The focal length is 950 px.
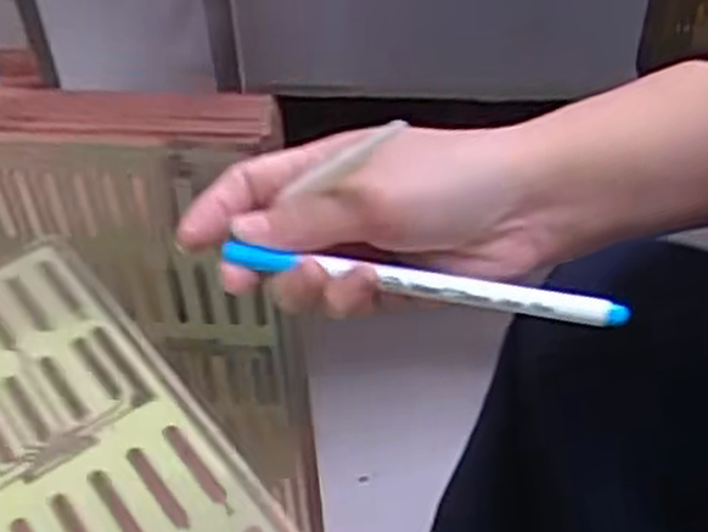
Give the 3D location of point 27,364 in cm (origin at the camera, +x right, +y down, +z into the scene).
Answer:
(-16.7, 5.1, 49.0)

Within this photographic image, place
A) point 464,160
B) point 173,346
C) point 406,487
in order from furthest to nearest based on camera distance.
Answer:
1. point 406,487
2. point 173,346
3. point 464,160

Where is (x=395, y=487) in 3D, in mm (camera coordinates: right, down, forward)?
(45, 238, 1005)

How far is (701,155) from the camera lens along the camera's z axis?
1.219ft

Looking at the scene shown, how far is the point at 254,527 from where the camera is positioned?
1.295 feet

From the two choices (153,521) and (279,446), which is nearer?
(153,521)

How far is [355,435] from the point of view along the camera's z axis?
981mm

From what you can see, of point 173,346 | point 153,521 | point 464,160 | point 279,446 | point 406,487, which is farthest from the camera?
point 406,487

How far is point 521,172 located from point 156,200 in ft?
1.090

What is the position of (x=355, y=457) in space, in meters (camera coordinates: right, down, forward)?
(0.002, 0.201, 0.985)

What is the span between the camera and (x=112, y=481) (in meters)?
0.427

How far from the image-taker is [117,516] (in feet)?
1.345

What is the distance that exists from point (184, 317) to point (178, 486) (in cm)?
28.8

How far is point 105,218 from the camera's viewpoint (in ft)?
2.087

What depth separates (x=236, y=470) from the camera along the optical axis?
420mm

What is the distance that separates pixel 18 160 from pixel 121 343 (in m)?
0.181

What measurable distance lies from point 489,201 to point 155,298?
38.9 centimetres

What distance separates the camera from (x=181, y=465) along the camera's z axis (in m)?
0.427

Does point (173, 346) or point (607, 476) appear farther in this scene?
point (173, 346)

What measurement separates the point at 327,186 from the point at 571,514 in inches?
14.78

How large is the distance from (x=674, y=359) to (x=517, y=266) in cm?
25.2

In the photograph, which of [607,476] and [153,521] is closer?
[153,521]

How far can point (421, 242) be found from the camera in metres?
0.354
